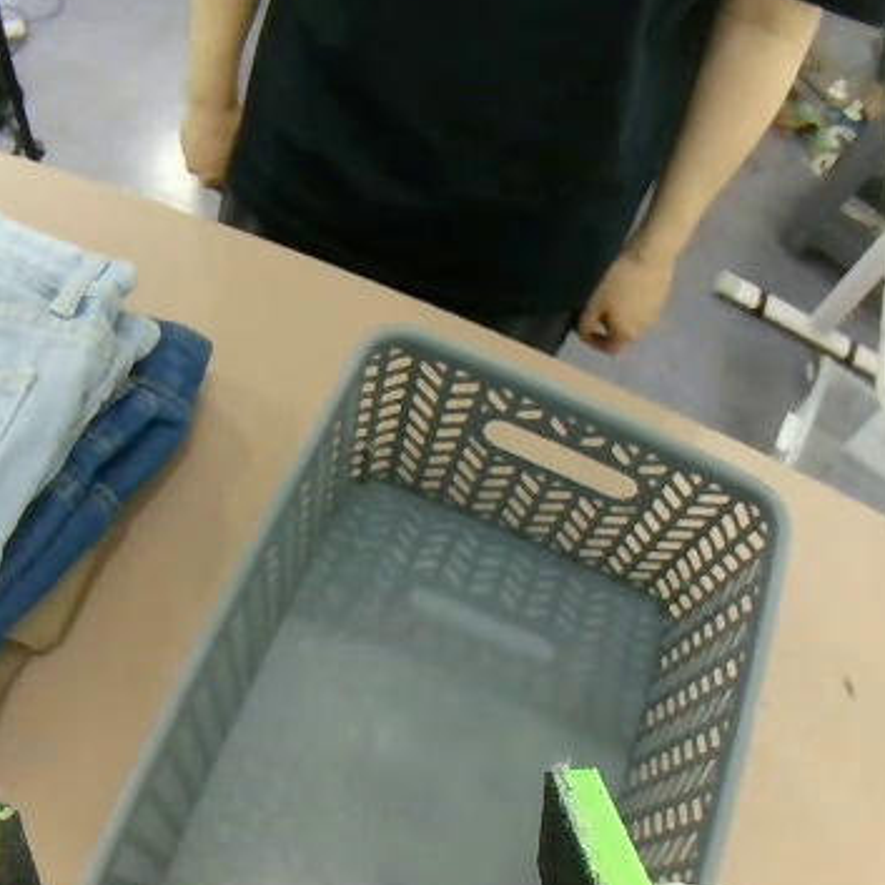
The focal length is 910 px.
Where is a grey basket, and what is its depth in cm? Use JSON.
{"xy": [500, 585], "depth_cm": 50.5}
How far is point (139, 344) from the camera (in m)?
0.441
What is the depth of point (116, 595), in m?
0.459
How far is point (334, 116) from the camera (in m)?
0.594
